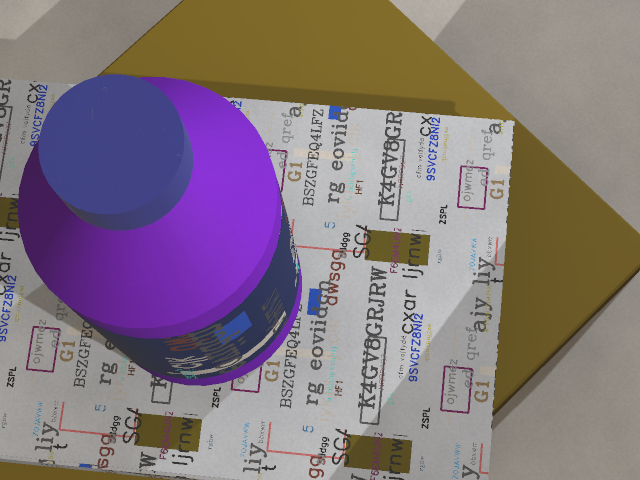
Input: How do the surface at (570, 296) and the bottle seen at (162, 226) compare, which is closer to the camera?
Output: bottle seen at (162, 226)
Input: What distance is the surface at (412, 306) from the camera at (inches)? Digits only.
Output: 15.7
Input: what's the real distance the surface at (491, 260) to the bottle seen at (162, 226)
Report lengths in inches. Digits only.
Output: 5.7
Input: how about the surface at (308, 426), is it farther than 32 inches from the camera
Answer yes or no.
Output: no
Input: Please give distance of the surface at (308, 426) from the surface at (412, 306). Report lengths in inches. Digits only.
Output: 1.9
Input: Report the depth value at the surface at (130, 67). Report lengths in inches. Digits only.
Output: 17.3
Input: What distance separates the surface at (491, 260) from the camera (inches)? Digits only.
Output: 15.7
